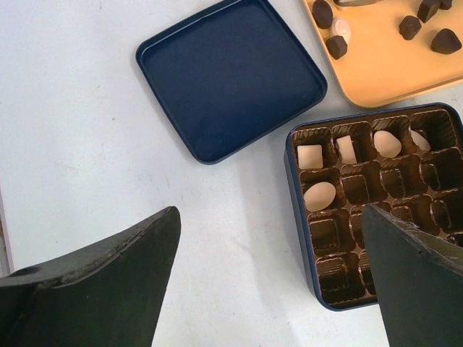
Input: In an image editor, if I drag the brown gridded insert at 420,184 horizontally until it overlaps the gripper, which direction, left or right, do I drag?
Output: left
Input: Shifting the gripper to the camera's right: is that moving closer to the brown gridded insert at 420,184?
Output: yes
